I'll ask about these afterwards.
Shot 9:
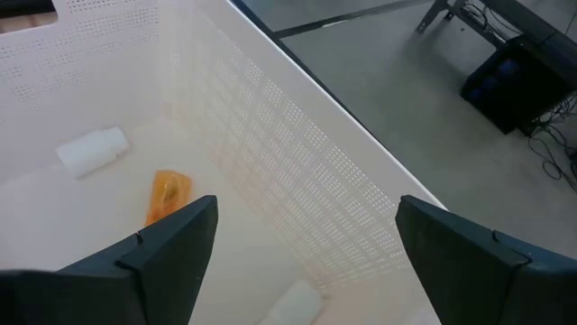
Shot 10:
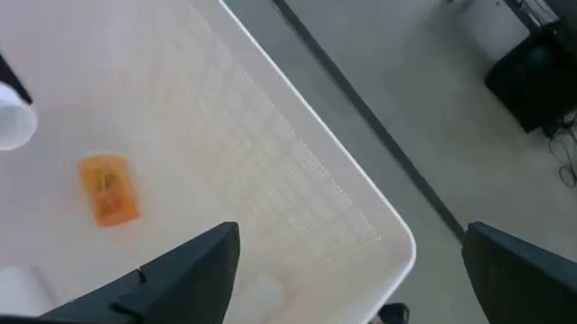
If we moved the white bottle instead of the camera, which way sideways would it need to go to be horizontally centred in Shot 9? right
